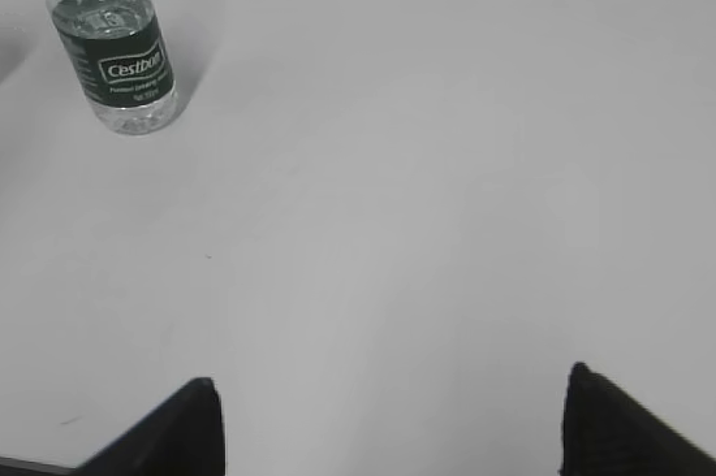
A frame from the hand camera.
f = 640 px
### My fingers need to get to the bottle. Left or right, up or down, forward or back, by how much each? No need to be exact. Spell it out.
left by seven inches / up by one inch / forward by thirteen inches

